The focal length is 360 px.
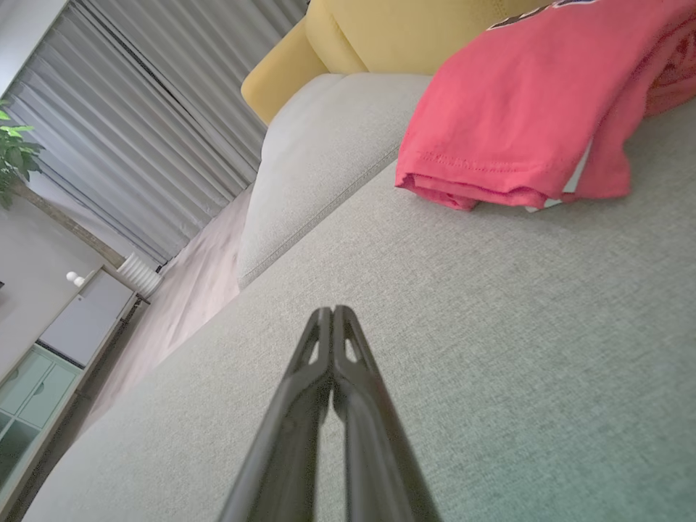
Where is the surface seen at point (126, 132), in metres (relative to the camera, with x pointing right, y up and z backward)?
(-2.099, 1.222, -3.337)

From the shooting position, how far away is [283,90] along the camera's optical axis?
259.2 centimetres

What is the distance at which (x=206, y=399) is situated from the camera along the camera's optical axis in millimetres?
297

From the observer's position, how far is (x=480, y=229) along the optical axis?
0.750 ft

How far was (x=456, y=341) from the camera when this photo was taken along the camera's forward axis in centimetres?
18.3

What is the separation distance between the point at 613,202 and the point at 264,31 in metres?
3.678

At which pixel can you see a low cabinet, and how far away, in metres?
(75, 326), 2.214 metres

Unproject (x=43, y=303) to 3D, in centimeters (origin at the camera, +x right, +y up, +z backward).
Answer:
(-227.1, -30.9, -247.6)

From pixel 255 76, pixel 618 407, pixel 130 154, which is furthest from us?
pixel 130 154

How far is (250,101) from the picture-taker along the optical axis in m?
2.638

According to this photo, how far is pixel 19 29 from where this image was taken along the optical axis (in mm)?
2823

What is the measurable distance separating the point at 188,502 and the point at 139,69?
3.867 m

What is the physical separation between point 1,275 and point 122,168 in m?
1.520

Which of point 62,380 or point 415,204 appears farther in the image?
point 62,380

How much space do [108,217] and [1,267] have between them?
1327mm

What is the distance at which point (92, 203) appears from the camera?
139.37 inches

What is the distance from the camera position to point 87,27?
294.0cm

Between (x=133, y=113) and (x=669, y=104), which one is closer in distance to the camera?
(x=669, y=104)
